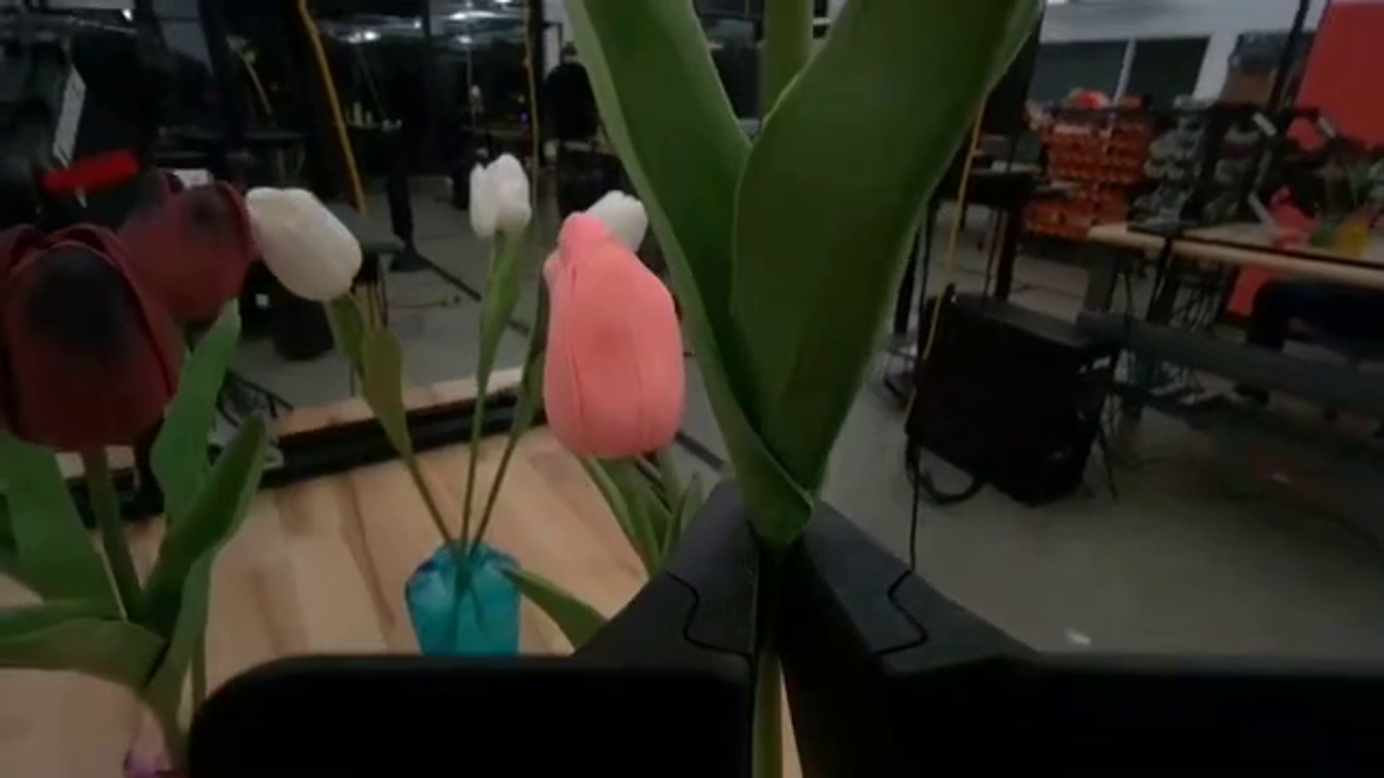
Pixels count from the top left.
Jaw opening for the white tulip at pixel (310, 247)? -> 0.030 meters
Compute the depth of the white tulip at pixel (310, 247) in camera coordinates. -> 0.263 meters
